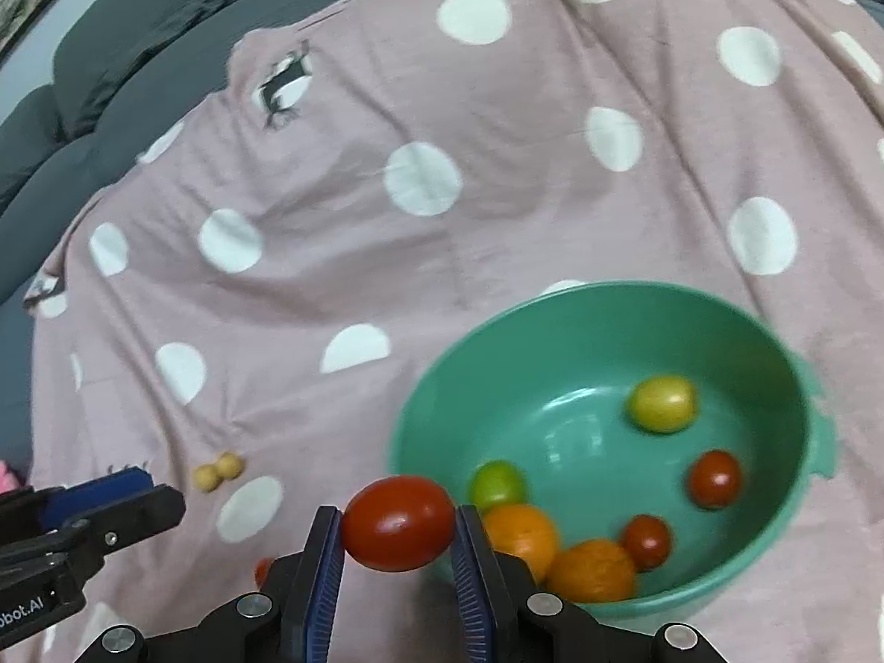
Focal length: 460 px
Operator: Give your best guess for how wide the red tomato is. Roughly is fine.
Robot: 29 millimetres
